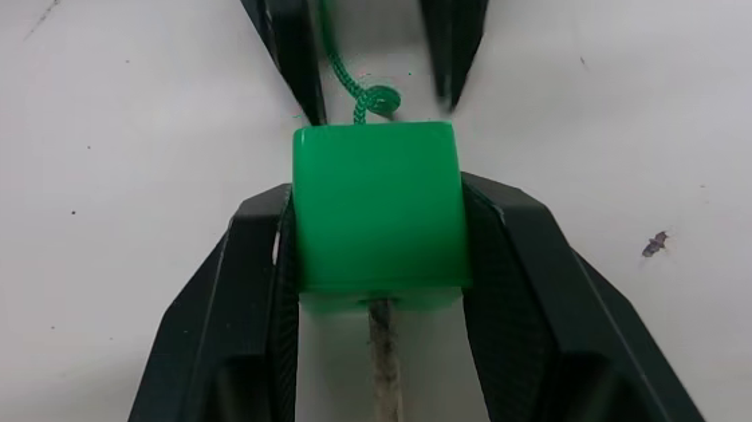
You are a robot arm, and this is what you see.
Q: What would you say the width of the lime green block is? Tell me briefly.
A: Best guess: 26 mm.
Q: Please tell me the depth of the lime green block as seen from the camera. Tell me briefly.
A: Depth: 83 mm.
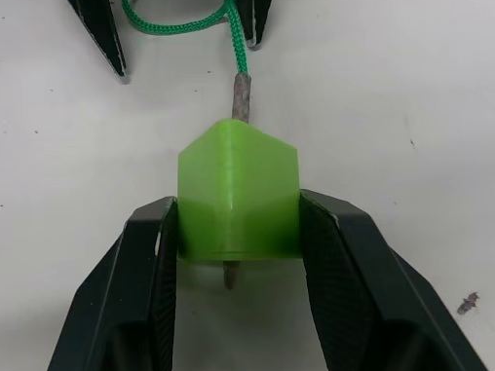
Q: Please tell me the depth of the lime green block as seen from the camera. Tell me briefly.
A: Depth: 82 mm.
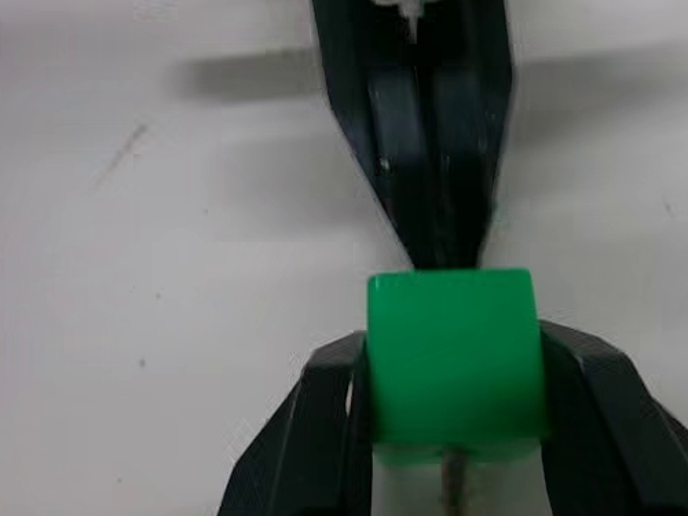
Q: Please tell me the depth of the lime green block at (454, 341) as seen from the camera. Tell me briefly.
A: Depth: 82 mm.
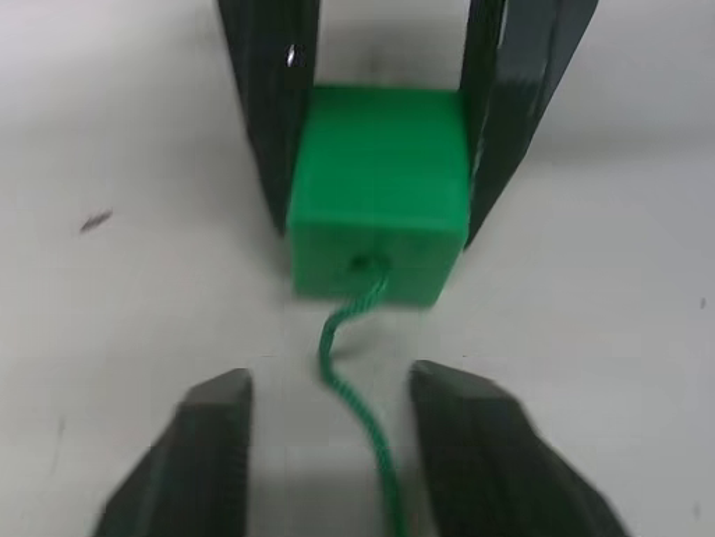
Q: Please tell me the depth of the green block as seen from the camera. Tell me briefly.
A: Depth: 88 mm.
